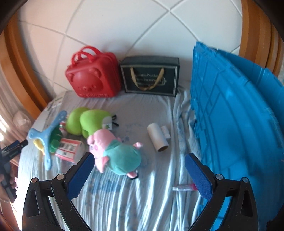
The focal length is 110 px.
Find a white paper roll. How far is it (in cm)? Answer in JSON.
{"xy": [158, 137], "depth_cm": 36.2}
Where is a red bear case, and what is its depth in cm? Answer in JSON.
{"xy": [92, 76], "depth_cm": 44.5}
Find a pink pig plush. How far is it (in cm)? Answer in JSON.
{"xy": [117, 153], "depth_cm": 29.4}
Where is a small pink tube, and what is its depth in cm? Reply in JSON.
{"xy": [184, 187], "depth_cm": 26.6}
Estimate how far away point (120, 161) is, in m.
0.283
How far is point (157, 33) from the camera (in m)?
0.427
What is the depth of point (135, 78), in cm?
50.1
